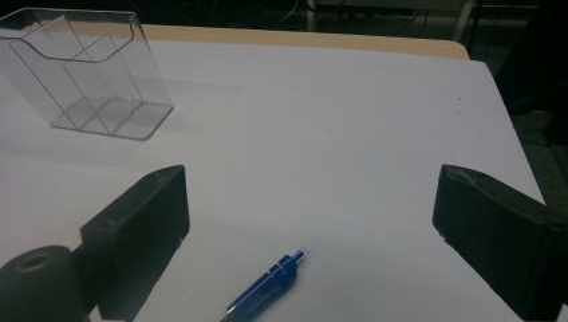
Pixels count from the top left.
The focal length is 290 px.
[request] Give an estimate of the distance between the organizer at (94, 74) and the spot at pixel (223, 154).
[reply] Close to 122 mm.
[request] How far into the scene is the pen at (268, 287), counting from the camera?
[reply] Its depth is about 177 mm.
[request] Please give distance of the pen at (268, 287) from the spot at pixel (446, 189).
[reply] About 127 mm, straight-line.
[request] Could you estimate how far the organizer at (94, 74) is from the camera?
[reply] The depth is 234 mm.
